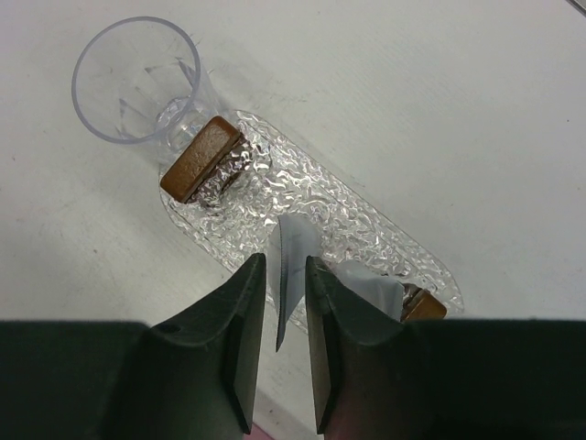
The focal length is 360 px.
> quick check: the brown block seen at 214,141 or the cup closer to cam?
brown block
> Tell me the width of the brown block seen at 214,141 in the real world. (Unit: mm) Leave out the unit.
20
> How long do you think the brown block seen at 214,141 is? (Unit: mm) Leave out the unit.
59
